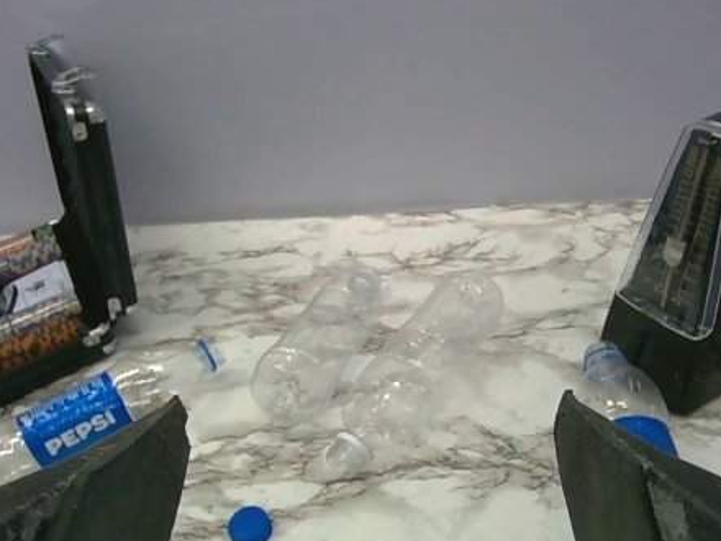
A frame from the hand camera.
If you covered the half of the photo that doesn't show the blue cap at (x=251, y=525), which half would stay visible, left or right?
Left
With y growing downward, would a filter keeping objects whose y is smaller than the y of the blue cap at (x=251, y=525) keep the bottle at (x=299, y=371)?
Yes
